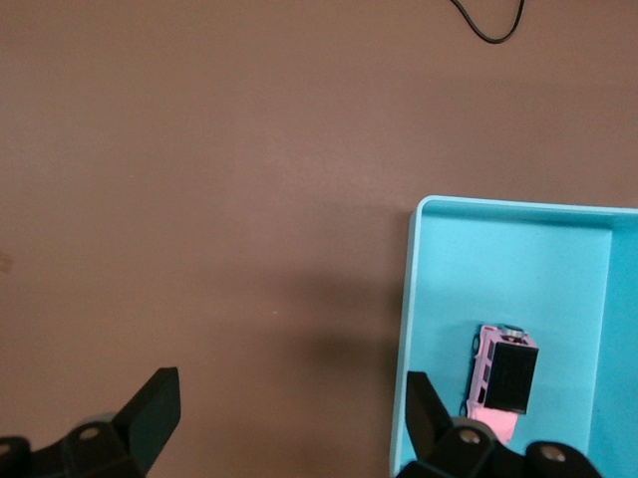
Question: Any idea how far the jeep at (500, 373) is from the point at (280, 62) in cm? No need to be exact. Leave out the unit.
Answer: 41

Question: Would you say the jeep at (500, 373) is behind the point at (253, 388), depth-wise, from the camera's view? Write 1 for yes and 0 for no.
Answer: 0

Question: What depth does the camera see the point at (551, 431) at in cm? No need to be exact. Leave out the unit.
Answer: 43

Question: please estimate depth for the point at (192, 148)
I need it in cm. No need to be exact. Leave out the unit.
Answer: 45

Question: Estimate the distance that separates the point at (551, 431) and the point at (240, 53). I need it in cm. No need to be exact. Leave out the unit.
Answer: 56

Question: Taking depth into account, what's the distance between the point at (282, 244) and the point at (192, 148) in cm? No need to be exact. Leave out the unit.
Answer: 15

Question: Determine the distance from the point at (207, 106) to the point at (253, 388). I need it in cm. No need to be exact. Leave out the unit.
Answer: 34

